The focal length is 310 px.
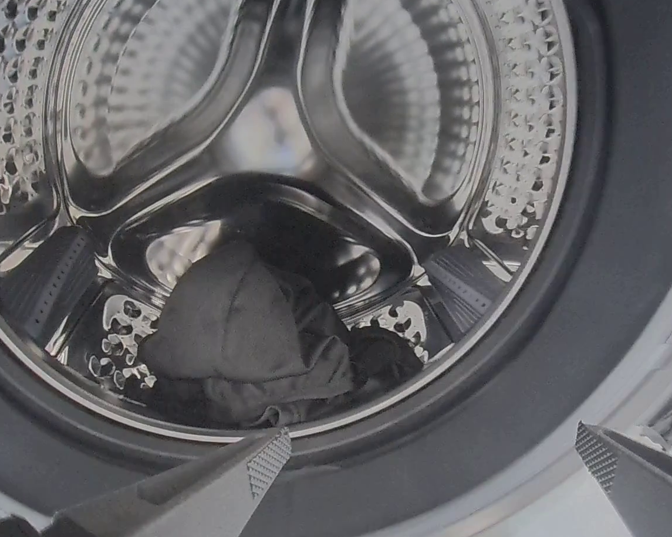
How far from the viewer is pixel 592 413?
3.54 inches

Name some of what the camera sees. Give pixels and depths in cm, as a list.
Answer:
- steel drum (252, 61): 24.8 cm

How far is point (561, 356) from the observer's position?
10.6 centimetres

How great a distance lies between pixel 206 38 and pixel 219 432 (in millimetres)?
322

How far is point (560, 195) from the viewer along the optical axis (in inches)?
4.69

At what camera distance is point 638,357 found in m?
0.075

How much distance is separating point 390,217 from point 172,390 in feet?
0.955

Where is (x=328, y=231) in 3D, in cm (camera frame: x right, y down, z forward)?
(-0.9, -4.4, 36.6)

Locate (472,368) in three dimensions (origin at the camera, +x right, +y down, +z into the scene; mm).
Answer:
(76, 59, 158)

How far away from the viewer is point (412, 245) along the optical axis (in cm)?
38.7

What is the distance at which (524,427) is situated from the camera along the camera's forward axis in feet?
0.364

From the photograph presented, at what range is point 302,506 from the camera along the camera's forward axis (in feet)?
0.500

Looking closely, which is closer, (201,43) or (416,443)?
(416,443)

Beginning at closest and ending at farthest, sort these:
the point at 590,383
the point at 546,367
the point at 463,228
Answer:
the point at 590,383
the point at 546,367
the point at 463,228

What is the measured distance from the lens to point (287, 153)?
301 mm

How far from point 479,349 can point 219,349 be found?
0.632ft

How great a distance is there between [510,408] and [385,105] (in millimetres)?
297

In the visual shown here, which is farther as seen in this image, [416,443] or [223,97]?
[223,97]
